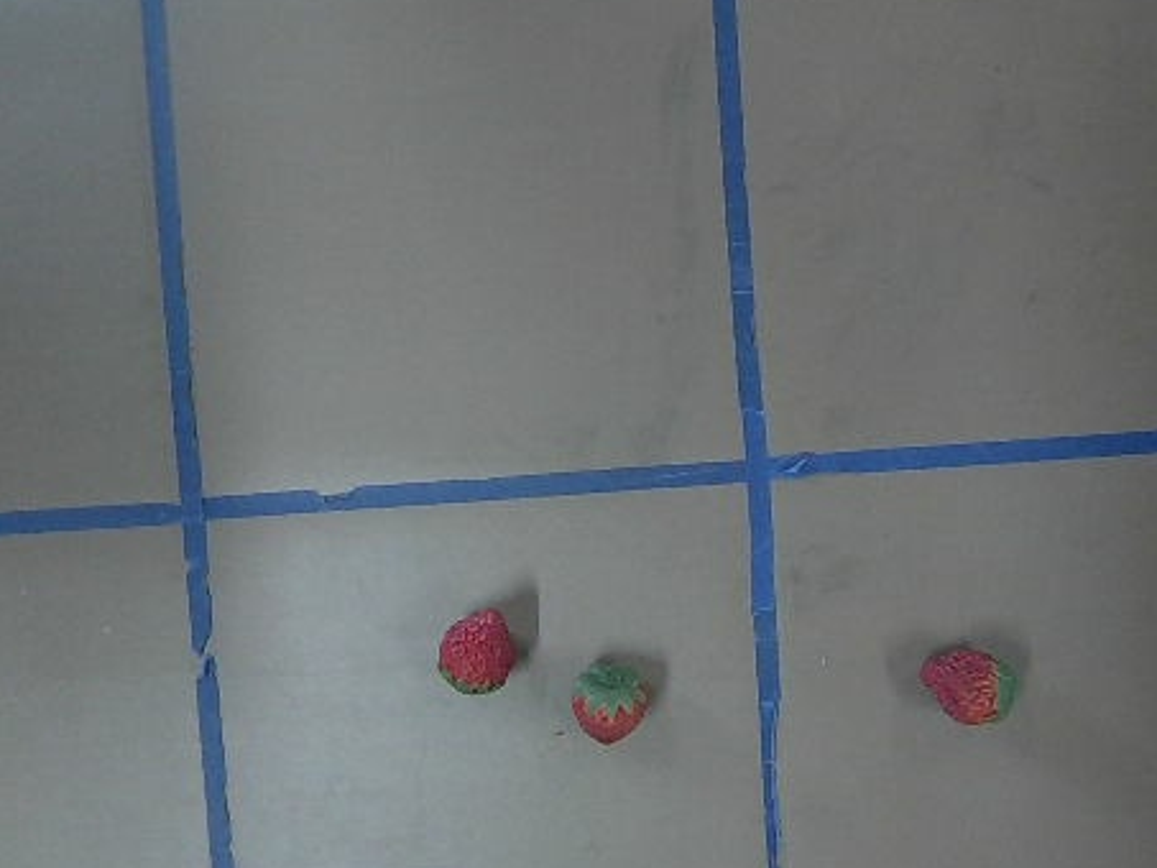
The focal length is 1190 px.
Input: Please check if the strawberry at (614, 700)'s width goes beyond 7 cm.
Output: no
